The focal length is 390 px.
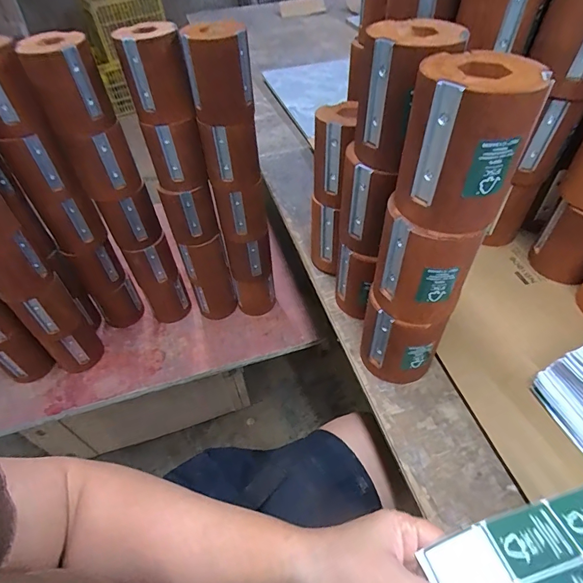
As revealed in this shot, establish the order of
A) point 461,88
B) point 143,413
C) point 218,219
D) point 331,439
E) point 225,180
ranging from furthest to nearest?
1. point 143,413
2. point 218,219
3. point 225,180
4. point 331,439
5. point 461,88

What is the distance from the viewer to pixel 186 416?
104.3 cm

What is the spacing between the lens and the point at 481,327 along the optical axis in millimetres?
447

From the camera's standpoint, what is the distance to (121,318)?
2.569 feet

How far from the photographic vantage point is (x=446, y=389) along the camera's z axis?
42.3 cm

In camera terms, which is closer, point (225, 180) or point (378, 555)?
point (378, 555)

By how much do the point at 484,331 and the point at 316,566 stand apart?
31.6 cm

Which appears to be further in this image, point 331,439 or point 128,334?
point 128,334

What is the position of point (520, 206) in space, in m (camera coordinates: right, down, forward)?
(0.295, -0.110, 0.504)

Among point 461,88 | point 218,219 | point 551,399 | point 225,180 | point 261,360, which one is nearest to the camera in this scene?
point 461,88

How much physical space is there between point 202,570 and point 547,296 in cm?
47.5

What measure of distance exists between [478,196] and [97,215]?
564mm

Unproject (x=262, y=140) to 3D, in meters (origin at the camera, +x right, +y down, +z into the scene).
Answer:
(-0.061, -0.319, 0.826)

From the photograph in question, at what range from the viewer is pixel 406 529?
25.8 cm

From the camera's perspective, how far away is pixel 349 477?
0.44 metres

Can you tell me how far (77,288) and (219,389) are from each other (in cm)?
45.6

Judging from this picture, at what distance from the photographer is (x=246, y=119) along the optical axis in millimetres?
532

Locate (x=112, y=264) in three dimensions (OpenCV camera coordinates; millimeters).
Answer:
(-324, -49, 704)

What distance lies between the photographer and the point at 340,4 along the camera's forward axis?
61.98 inches

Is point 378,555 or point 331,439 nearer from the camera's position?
point 378,555

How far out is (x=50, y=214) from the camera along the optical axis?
61.0 centimetres

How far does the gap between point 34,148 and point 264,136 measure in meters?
0.45

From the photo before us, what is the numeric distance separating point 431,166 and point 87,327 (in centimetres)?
67.7
